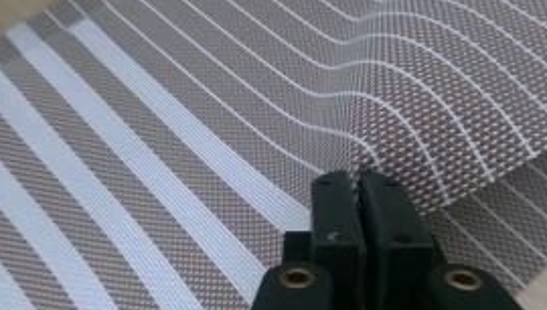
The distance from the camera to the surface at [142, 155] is 17.9 centimetres.
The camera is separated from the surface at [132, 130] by 18.7 centimetres.
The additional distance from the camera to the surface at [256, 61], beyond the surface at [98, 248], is 4.1 centimetres.
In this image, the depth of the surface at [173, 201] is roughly 16.4 centimetres.
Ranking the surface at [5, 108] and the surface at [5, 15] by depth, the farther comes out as the surface at [5, 15].
